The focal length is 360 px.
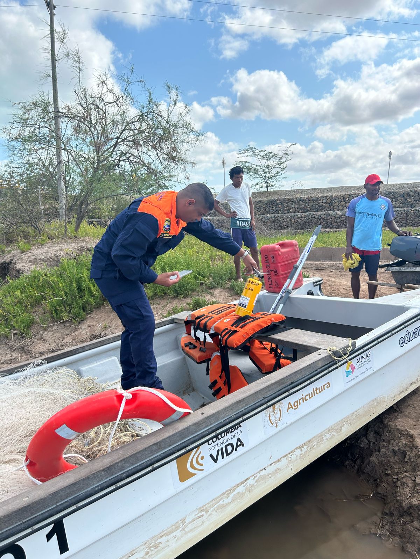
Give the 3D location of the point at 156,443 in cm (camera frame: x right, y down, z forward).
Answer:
(-23, 70, 155)

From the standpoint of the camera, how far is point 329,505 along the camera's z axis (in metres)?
2.54

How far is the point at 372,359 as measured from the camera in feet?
8.11

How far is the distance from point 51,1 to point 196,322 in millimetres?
12360

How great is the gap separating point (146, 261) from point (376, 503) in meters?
2.32

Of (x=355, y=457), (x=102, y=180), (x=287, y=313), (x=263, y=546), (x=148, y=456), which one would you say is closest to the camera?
(x=148, y=456)

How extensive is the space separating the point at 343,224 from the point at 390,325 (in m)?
17.5

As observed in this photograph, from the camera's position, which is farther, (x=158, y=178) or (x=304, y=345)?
(x=158, y=178)

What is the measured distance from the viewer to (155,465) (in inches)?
60.1

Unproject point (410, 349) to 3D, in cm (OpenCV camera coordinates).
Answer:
(155, 54, 281)

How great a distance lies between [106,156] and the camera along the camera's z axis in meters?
9.73

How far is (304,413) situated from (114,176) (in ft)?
29.4

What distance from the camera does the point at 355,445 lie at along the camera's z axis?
115 inches

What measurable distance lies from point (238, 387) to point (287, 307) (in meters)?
1.28

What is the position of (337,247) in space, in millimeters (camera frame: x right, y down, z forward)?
(3357, -833, 9578)

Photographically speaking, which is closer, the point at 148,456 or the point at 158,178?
the point at 148,456

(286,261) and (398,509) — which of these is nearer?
(398,509)

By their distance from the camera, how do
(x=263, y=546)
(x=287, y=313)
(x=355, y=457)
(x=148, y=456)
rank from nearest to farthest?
(x=148, y=456) < (x=263, y=546) < (x=355, y=457) < (x=287, y=313)

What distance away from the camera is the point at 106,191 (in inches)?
384

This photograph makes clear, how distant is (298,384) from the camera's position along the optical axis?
2031 millimetres

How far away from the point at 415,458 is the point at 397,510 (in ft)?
1.24

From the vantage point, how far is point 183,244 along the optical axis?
10719mm

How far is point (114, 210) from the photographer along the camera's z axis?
37.9 ft
